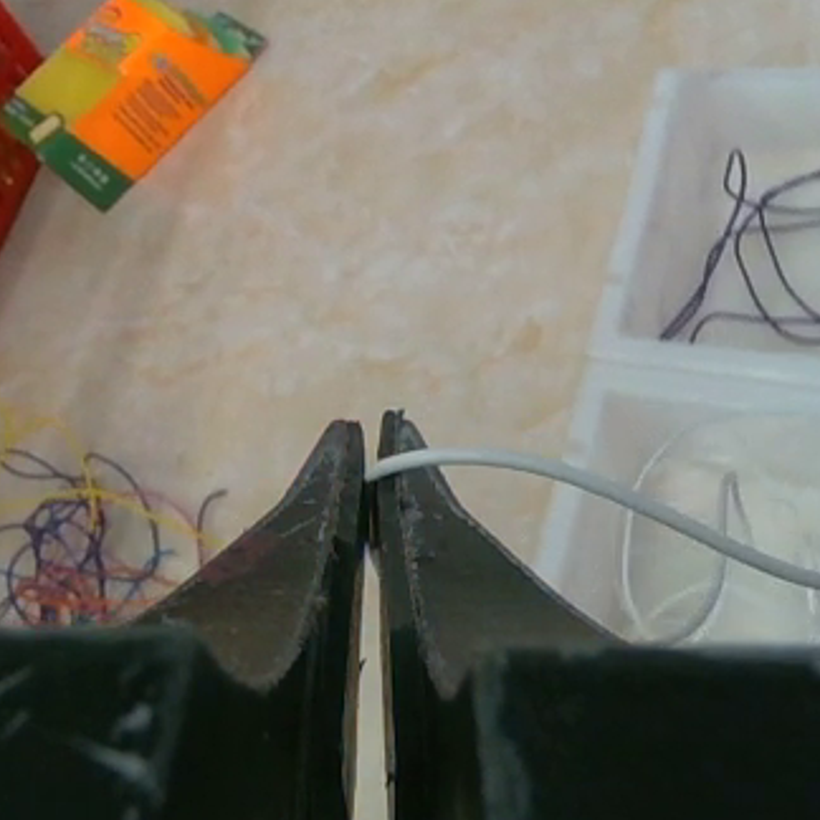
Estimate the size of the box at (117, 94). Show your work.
True size: about 13.5 cm
Edges: (49, 163), (199, 13)
Size in pixels = sqrt((199 - 49)^2 + (163 - 13)^2) = 212 px
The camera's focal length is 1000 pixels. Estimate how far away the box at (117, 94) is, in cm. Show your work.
Distance = focal length * true size / size in pixels = 1000 * 13.5 / 212 = 63.7 cm
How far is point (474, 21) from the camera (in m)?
0.607
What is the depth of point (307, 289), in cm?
55.9
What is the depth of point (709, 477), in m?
0.417
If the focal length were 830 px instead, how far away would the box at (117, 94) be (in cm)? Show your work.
Distance = focal length * true size / size in pixels = 830 * 13.5 / 212 = 52.9 cm
